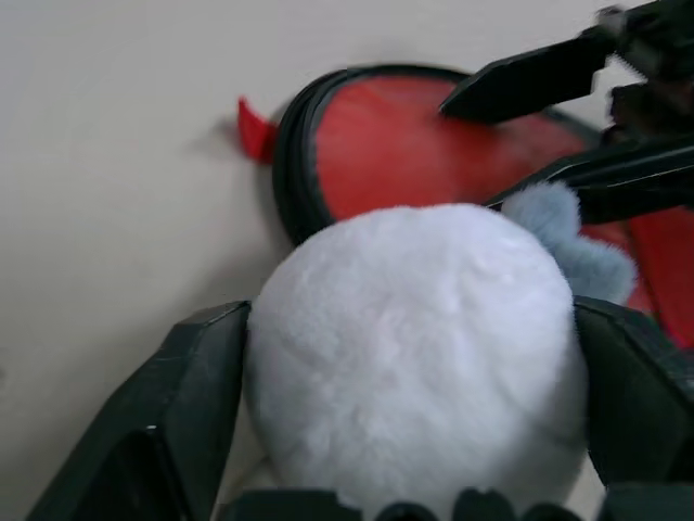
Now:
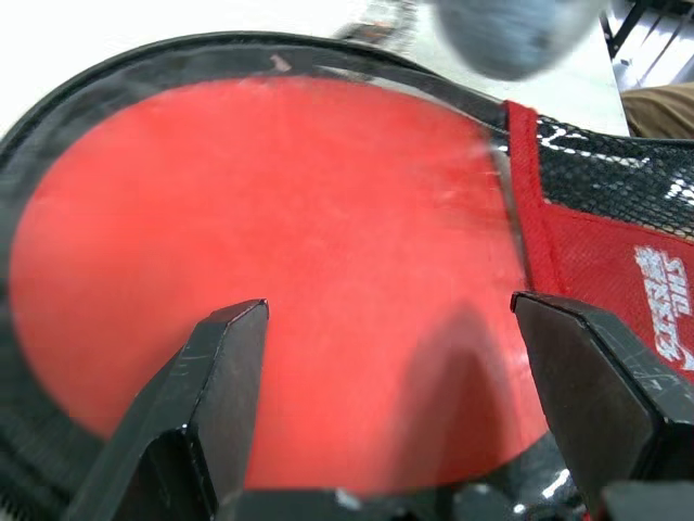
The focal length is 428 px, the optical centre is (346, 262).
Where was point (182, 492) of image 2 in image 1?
on the gripper
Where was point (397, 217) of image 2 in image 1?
hidden
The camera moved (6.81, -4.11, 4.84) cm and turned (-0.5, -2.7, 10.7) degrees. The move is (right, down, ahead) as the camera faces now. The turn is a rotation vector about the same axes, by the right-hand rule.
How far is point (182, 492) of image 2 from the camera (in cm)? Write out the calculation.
Same point in image 1: it moves with the camera, so can't triangulate
Depth by eye ≈ 6.2 cm
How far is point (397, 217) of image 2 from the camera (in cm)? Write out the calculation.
Same point in image 1: hidden, so can't triangulate
Depth by eye ≈ 14.1 cm
